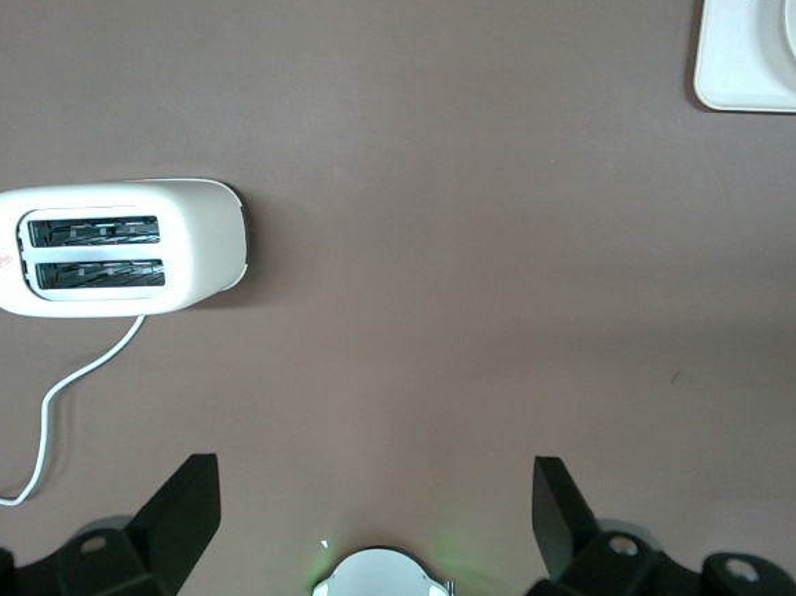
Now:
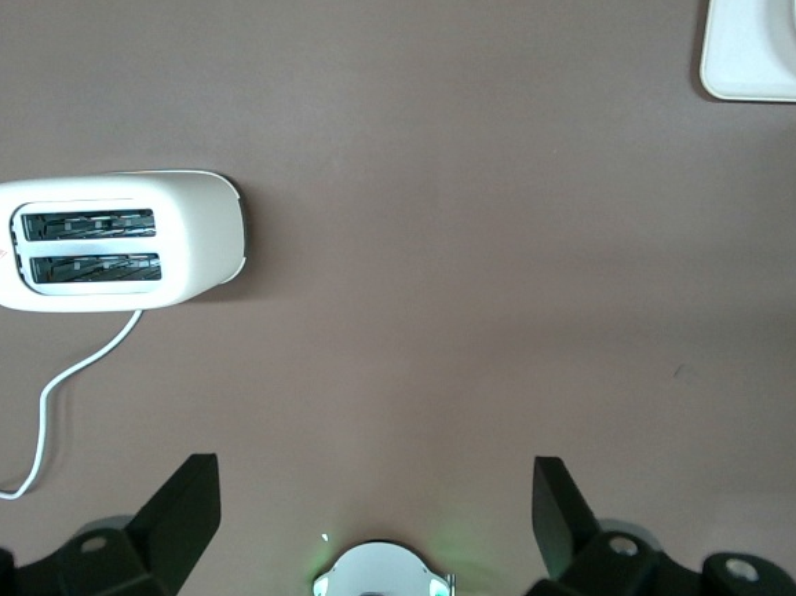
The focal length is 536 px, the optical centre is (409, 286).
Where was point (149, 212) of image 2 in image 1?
[153, 219]
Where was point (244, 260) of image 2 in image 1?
[246, 267]
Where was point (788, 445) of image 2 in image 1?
[785, 451]
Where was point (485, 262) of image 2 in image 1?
[484, 269]
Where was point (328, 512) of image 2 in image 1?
[328, 518]
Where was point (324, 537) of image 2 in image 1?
[324, 544]
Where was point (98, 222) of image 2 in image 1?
[103, 229]
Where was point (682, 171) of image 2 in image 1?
[677, 179]
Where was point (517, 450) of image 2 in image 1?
[517, 457]
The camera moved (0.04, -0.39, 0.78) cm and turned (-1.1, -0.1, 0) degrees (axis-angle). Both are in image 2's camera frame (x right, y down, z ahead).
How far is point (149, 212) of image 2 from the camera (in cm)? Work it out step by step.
Match in image 1: (153, 219)
Lens distortion: small
Corrected for the turn = (153, 219) rotated by (1.1, 0.1, 0) degrees = (153, 209)
Shift in x = 153 - 149 = 4 px, too small to triangulate
Depth ~ 52.9 cm
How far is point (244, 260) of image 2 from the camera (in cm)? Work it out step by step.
Match in image 1: (246, 267)
Lens distortion: small
Corrected for the turn = (246, 267) rotated by (1.1, 0.1, 0) degrees = (247, 257)
Shift in x = 247 - 244 = 3 px, too small to triangulate
Depth ~ 65.7 cm
